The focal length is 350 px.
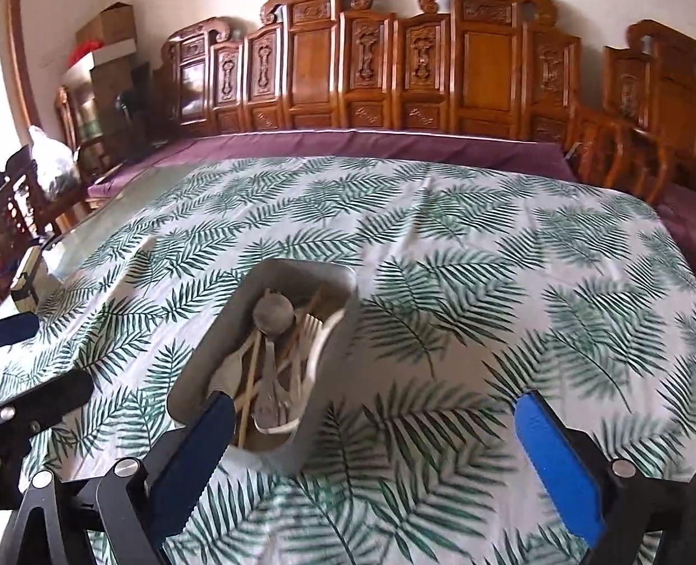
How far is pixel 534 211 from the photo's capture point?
1.676 ft

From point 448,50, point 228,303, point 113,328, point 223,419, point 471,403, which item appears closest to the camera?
point 223,419

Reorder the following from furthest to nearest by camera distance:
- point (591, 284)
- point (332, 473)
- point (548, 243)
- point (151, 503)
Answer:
point (548, 243) → point (591, 284) → point (332, 473) → point (151, 503)

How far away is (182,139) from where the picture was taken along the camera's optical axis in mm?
1621

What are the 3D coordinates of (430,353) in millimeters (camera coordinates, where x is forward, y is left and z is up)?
(327, -80, -69)

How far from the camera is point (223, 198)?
0.654m

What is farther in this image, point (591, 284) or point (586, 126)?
point (586, 126)

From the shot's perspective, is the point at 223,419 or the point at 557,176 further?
the point at 557,176

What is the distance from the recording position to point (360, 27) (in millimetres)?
1104

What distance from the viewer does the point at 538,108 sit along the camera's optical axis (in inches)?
39.56

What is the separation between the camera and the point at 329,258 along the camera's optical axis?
45.6 centimetres

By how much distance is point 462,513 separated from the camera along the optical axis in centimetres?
20.7

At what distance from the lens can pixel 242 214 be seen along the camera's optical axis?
1.926 ft

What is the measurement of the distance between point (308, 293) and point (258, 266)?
64mm

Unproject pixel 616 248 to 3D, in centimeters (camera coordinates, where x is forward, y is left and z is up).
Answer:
(42.0, -41.6, 6.0)

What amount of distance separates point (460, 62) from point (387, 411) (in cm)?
125.6

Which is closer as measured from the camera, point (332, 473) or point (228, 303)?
point (332, 473)

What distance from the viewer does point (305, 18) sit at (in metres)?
1.149

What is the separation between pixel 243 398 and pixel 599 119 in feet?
3.328

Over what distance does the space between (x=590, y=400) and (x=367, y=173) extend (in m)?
0.549

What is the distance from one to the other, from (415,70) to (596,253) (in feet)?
3.432

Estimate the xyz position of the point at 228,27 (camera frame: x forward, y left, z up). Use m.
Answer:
(1.271, 0.601, 1.232)

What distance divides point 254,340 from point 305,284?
86 millimetres
